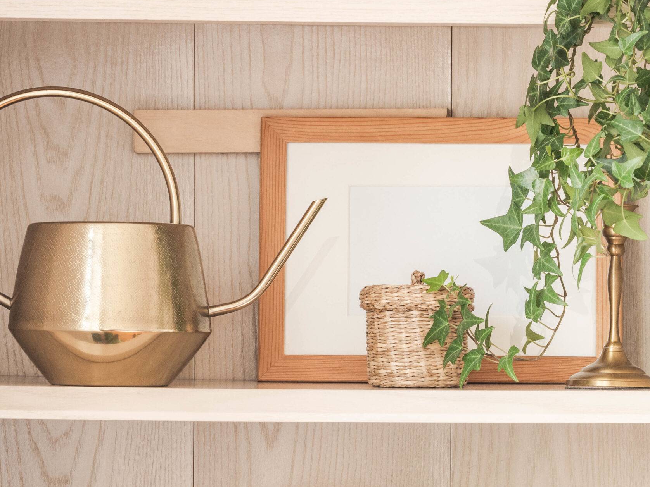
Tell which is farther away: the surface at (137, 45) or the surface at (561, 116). The surface at (137, 45)
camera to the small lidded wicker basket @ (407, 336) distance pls 1.31 m
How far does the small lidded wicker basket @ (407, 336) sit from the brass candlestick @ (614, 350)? 0.19 m
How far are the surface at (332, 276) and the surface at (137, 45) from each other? 0.30 m
